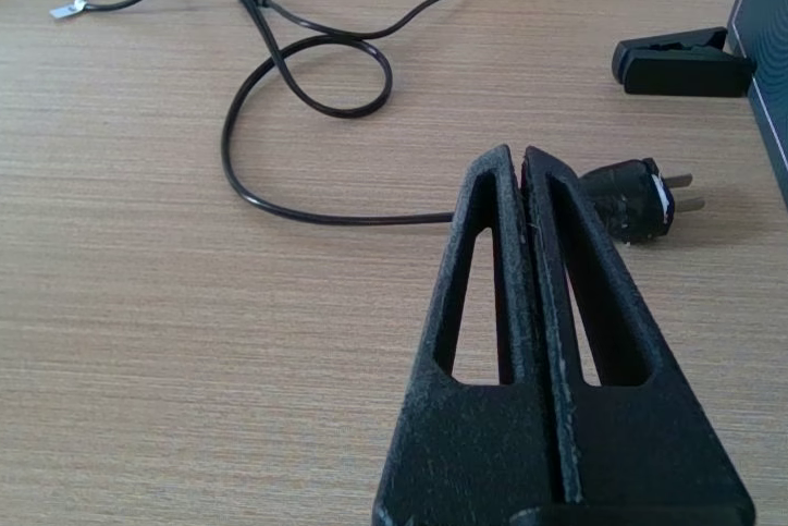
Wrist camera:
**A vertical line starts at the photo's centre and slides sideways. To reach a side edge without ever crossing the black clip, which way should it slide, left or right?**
left

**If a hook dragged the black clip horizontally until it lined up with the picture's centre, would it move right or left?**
left

